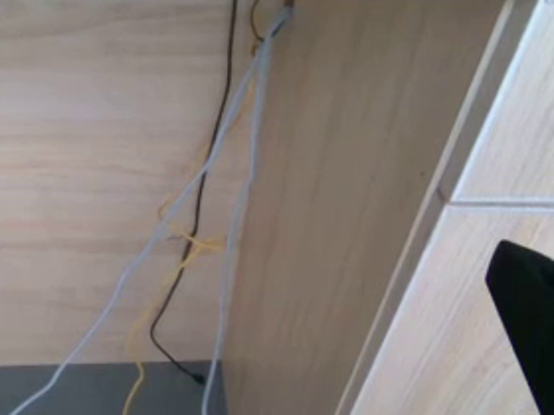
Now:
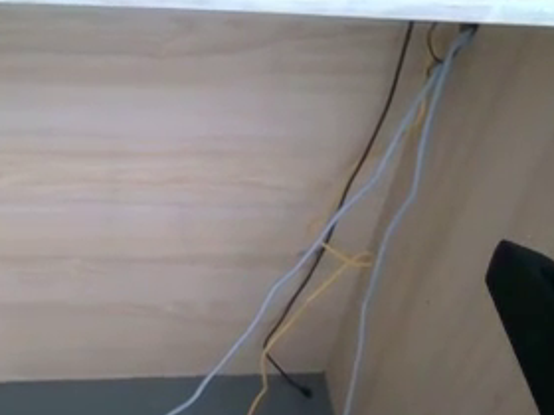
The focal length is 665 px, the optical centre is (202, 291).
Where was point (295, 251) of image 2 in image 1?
[165, 237]
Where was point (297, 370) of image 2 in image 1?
[188, 357]
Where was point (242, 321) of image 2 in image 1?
[126, 307]
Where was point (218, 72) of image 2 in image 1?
[50, 53]
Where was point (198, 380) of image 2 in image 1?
[92, 367]
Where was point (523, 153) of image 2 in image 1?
[316, 129]
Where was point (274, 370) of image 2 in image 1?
[162, 358]
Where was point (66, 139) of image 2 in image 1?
out of view
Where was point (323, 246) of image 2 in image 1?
[185, 230]
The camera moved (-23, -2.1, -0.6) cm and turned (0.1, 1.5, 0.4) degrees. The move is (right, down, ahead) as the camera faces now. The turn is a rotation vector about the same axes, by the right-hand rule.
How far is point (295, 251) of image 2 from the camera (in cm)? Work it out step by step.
Same point in image 1: (165, 237)
Lens distortion: small
Corrected for the turn = (165, 237) rotated by (-0.1, -1.5, -0.4) degrees = (147, 238)
Disparity in x = 147 - 295 = -148 px
Pixels from centre = 147 - 202 = -55 px
Depth = (focal length * move right - pixels from centre * move ahead) / disparity = (665 * (-23) - (-55) * (-0.6)) / (-148) = (-15295 - 33) / (-148) = -15328 / (-148) = 103.6 cm
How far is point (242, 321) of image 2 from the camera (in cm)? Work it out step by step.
Same point in image 1: (126, 307)
Lens distortion: small
Corrected for the turn = (126, 307) rotated by (-0.1, -1.5, -0.4) degrees = (108, 309)
Disparity in x = 108 - 242 = -134 px
Pixels from centre = 108 - 202 = -94 px
Depth = (focal length * move right - pixels from centre * move ahead) / disparity = (665 * (-23) - (-94) * (-0.6)) / (-134) = (-15295 - 56.4) / (-134) = -15351.4 / (-134) = 114.6 cm
